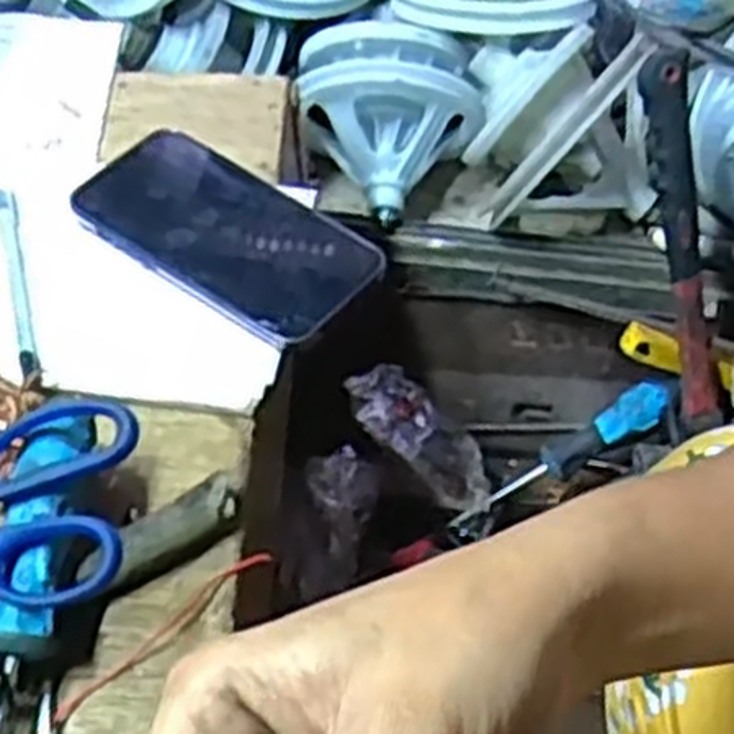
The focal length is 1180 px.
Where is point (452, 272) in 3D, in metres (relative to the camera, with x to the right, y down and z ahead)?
(0.063, -0.068, 0.853)

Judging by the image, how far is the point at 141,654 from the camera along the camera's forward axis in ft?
1.693

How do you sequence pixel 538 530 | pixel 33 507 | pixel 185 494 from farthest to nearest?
1. pixel 185 494
2. pixel 33 507
3. pixel 538 530

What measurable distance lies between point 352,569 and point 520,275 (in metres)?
0.242

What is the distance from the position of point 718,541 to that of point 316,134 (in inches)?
25.51

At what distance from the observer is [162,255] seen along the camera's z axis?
2.097ft

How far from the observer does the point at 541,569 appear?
0.890ft

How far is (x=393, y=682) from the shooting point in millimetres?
241

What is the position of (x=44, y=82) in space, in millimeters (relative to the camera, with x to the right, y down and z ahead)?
(-192, -171, 756)

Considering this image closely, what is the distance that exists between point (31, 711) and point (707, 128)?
53.4cm

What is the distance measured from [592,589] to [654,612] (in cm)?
2.7

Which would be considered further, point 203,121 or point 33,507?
point 203,121

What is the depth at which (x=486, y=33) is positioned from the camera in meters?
0.816

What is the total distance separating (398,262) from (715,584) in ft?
1.902

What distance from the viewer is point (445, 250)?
0.853m

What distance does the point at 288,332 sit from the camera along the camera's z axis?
597 mm

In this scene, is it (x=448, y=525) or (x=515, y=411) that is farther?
(x=515, y=411)

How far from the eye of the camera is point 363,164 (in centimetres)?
84.7

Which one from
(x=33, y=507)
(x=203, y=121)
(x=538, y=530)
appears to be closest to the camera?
(x=538, y=530)

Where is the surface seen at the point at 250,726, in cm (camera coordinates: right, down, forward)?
(-2.4, 7.5, 24.7)

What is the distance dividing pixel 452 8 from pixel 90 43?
0.235 m

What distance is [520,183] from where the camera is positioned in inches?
31.58

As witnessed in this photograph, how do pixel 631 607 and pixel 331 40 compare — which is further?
pixel 331 40
